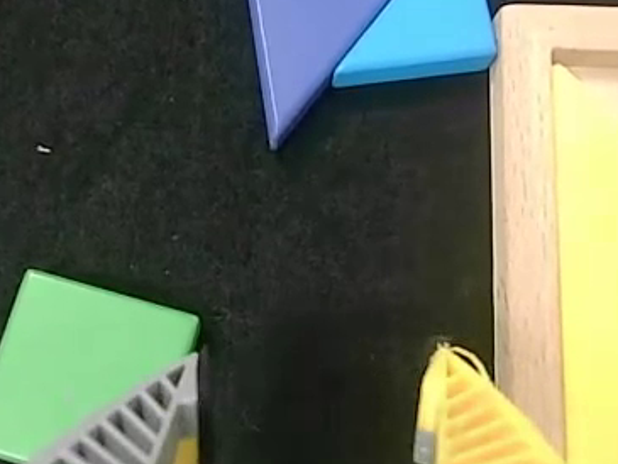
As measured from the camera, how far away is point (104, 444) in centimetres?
10.4

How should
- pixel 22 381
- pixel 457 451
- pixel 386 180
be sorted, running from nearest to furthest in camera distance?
pixel 457 451
pixel 22 381
pixel 386 180

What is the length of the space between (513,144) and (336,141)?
0.036m

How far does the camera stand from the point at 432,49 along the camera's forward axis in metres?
0.165

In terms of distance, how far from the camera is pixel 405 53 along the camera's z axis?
165 millimetres

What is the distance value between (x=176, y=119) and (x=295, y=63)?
0.091ft

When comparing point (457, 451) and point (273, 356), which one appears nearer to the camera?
point (457, 451)

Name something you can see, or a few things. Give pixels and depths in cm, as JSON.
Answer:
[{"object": "green square", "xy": [70, 361], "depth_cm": 14.2}]

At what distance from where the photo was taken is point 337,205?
0.532 ft

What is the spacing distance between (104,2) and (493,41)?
0.278 feet

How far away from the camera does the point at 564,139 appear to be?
6.49 inches

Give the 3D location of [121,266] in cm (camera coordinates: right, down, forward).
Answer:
(-3.9, 0.7, 15.6)

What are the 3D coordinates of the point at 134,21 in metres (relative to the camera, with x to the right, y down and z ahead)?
(-0.039, -0.047, 0.170)

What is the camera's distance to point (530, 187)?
0.160 meters

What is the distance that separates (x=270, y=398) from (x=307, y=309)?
20 mm

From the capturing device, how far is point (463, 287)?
0.160 meters

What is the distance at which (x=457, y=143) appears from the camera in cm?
16.7

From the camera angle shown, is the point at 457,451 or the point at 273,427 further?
the point at 273,427
